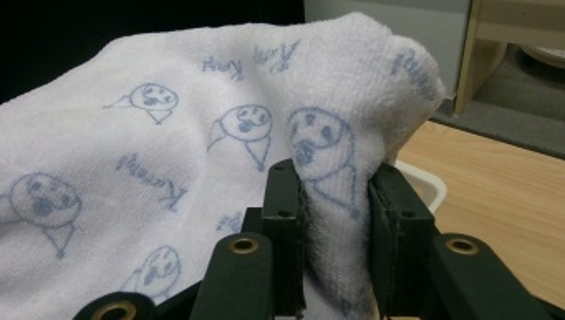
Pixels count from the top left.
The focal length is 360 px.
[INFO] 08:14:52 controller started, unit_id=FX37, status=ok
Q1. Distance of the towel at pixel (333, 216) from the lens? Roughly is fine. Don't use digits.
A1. Eighty-seven millimetres.

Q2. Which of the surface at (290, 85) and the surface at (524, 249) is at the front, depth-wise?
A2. The surface at (290, 85).

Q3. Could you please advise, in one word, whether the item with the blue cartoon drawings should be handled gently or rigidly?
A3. Gently

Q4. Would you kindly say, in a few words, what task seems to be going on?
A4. Picking up a cloth

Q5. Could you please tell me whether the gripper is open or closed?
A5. The gripper is partly closed, with its jaws around what lies between them.

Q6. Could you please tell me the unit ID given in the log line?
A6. The unit ID in the log line is FX37.

